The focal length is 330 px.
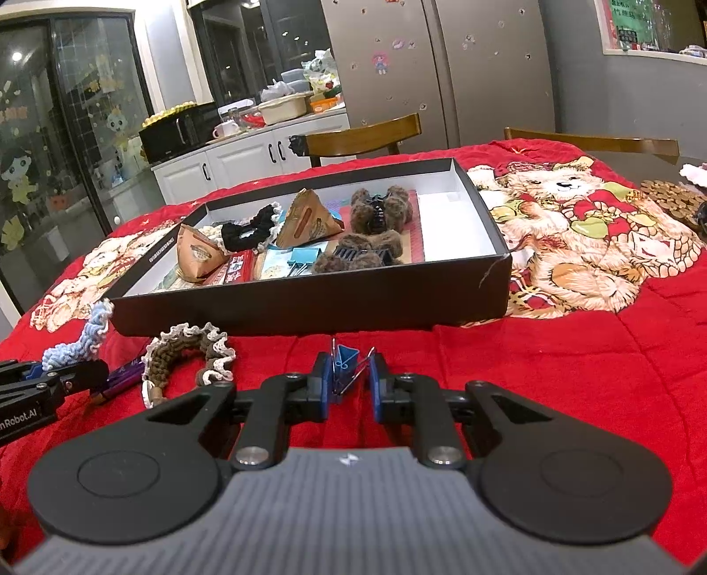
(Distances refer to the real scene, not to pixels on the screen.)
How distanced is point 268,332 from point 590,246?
255mm

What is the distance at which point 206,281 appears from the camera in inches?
11.25

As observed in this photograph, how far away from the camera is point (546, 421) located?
0.207 ft

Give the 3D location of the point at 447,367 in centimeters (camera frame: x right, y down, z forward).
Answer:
(5.0, 4.4, 16.1)

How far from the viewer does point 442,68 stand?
109.7 cm

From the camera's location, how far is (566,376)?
0.437 ft

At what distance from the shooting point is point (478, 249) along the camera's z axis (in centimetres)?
21.9

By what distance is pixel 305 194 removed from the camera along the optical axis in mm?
274

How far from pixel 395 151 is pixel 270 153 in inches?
37.03

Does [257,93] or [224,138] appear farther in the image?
[257,93]

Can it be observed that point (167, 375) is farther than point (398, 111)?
No

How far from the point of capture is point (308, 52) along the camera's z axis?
5.764 feet

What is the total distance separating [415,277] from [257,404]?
11.4 centimetres

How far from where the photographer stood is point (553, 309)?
0.568ft

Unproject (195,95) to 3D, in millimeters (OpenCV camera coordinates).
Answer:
(-1106, -1328, 1906)

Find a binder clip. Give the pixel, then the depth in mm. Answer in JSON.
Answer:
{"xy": [343, 365], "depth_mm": 142}

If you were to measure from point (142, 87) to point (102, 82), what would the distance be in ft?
1.334

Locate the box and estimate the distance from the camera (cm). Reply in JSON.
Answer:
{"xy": [309, 305], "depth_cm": 19.0}

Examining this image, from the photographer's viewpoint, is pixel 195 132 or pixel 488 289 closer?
pixel 488 289
